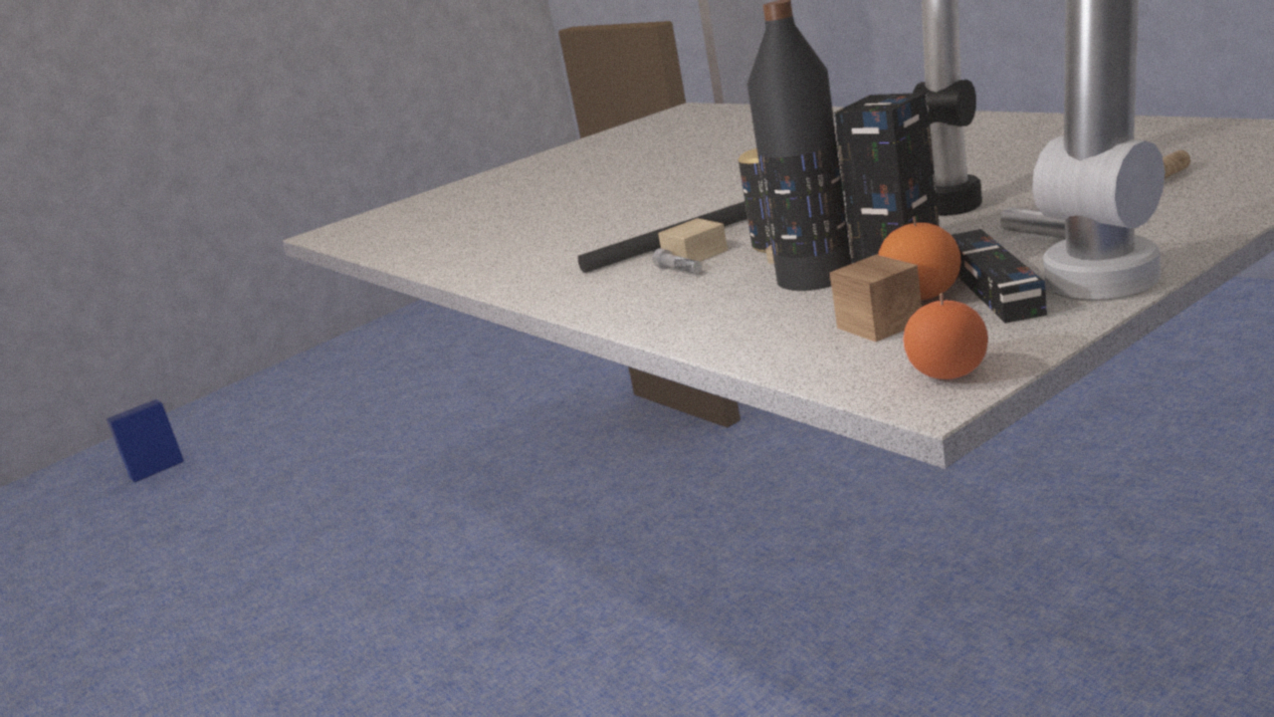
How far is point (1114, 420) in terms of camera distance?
2729mm

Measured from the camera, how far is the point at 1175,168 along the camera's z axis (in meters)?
1.411

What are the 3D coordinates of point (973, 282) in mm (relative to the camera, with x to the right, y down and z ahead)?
(348, -79, 1185)

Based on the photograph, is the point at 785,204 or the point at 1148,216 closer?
the point at 1148,216

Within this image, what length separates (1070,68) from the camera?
1.076 meters

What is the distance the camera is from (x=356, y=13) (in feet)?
14.154

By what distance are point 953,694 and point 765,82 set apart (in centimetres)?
122.5

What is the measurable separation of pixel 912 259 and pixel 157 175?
11.017 feet

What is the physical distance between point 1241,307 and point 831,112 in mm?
2420

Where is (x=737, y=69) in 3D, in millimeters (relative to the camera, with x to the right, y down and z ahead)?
(253, -731, 2901)

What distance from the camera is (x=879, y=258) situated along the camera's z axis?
1.165 m

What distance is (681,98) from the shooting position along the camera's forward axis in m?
2.767

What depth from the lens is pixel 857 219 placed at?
1.265m

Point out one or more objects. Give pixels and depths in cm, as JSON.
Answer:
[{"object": "block", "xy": [695, 239], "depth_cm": 145.2}, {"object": "bottle", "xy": [797, 155], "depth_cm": 123.3}]

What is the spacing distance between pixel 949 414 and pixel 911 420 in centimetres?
3.1

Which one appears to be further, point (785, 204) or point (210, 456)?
point (210, 456)

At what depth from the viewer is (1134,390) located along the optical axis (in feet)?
9.334

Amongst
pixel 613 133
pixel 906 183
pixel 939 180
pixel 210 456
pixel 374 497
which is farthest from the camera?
pixel 210 456
